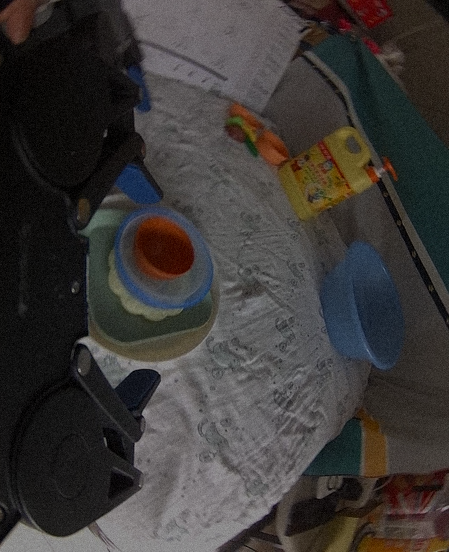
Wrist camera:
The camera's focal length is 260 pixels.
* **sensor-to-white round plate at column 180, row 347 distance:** 25.1 cm
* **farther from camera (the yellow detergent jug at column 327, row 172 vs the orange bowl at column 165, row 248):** The yellow detergent jug
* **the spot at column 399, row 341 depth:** 47.6 cm
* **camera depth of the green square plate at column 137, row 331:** 23.1 cm
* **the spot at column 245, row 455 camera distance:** 27.2 cm
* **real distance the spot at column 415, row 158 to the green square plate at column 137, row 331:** 70.4 cm
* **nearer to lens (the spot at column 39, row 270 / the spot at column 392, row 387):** The spot at column 39, row 270
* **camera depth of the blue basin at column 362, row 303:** 58.1 cm
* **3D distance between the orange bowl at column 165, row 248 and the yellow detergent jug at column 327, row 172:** 41.7 cm
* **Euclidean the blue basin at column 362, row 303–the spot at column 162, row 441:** 56.5 cm
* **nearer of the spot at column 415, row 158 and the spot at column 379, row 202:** The spot at column 415, row 158
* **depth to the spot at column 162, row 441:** 21.9 cm
